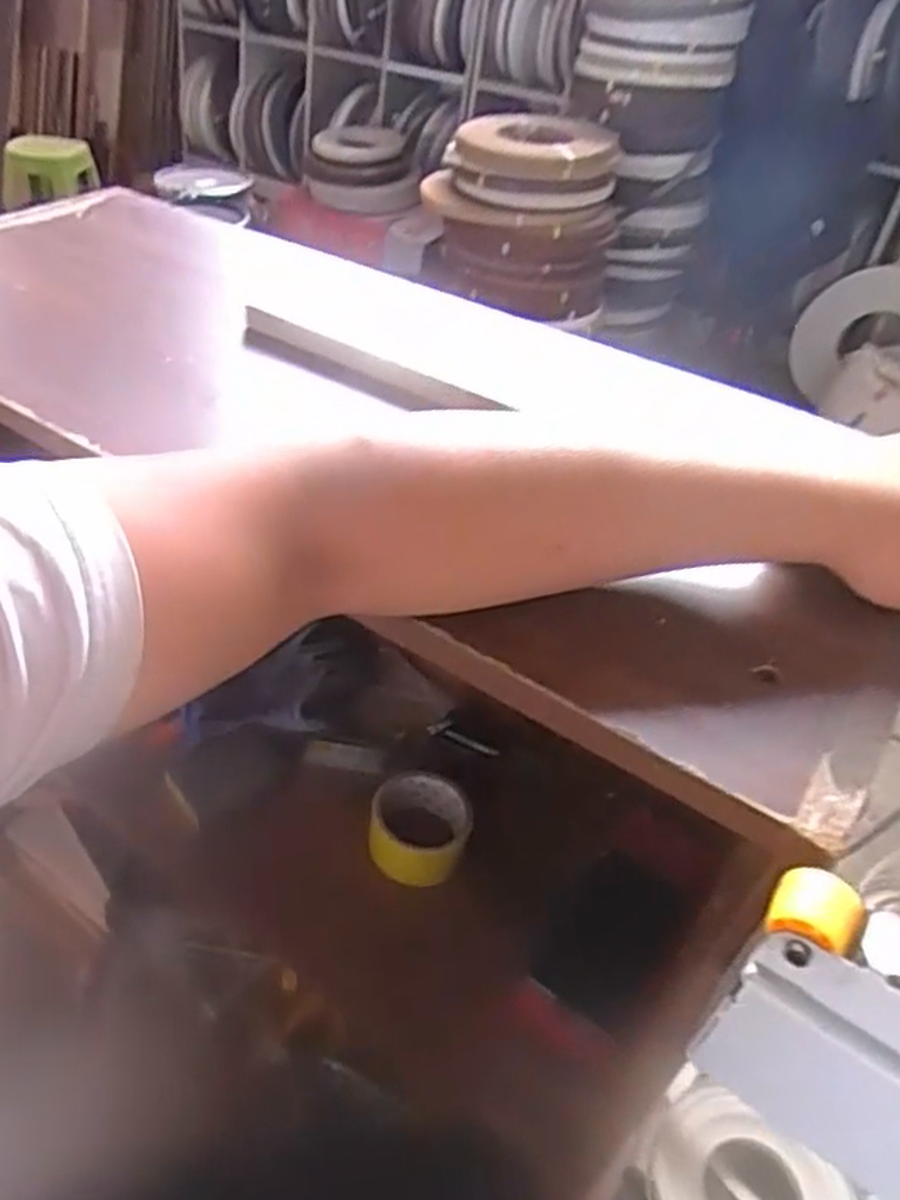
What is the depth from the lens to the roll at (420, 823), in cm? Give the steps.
Edge pixels: (420, 772), (420, 888)
Real span parallel to the image plane ~ 10.5 cm
Span in the image = 888 - 772 = 116 px
Focal length ~ 870 px
Distance from the camera = focal length * real span / span in the image = 870 * 10.5 / 116 = 78.8 cm
